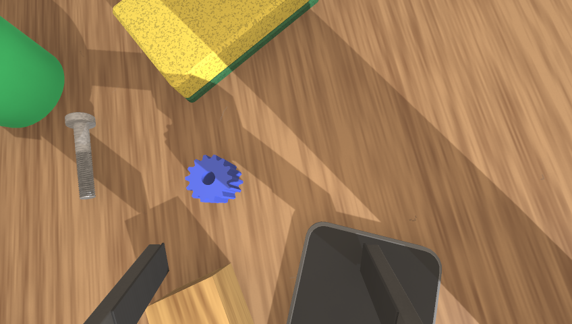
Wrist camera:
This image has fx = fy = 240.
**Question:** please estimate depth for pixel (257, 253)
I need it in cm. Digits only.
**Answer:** 14.1

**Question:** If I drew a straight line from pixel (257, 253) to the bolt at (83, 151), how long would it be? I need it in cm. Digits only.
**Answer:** 12.4

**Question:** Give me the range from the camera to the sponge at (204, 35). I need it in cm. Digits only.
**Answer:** 14.3

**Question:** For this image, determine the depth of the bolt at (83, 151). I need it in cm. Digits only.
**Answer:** 15.1

